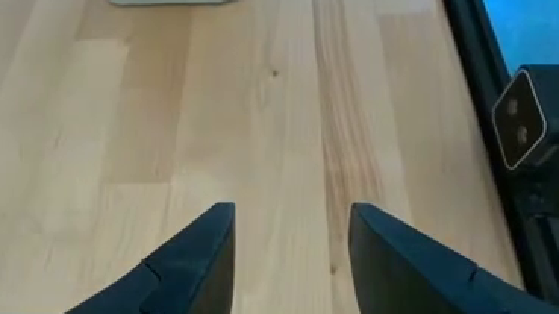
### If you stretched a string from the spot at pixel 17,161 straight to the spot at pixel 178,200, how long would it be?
Around 11.7 cm.

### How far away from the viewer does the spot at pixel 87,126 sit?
Around 32.6 cm.

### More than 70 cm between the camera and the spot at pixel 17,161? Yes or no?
No.

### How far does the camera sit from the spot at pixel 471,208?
Around 28.5 cm.

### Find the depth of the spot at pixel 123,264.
Around 27.2 cm.

